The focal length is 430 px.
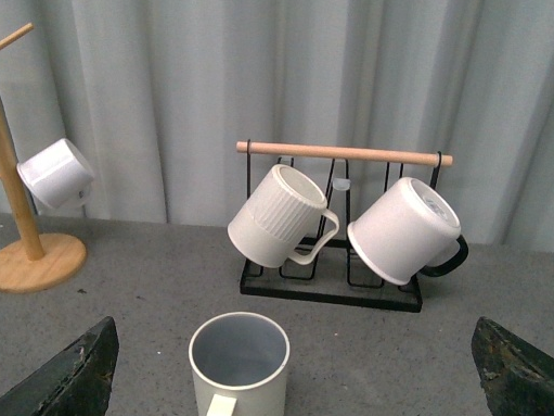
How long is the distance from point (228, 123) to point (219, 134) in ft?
0.077

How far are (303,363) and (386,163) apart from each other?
0.279 m

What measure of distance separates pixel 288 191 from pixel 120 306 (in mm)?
253

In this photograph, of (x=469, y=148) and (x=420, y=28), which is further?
(x=469, y=148)

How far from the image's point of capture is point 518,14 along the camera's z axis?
0.547 m

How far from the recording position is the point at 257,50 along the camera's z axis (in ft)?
1.854

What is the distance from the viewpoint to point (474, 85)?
605 mm

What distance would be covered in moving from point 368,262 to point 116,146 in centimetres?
39.9

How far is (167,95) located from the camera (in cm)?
60.8

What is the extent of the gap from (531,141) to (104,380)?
2.163ft

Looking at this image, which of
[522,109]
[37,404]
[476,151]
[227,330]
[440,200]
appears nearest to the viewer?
[37,404]

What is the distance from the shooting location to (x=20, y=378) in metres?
0.414

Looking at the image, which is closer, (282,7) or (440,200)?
(440,200)

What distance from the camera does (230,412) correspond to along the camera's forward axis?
0.297 meters

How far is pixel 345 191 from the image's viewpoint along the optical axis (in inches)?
20.40

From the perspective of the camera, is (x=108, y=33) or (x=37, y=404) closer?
(x=37, y=404)

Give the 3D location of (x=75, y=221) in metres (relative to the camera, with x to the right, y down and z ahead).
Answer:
(-0.335, 0.021, 0.696)

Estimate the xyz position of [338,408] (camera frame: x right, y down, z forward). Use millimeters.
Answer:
(58, 190, 403)

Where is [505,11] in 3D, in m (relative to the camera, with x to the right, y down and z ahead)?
(0.278, -0.239, 0.554)

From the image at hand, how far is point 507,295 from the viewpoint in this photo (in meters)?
0.563

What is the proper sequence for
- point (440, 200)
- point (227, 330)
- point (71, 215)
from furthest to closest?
point (71, 215)
point (440, 200)
point (227, 330)

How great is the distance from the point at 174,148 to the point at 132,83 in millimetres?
110

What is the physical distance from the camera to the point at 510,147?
612 millimetres
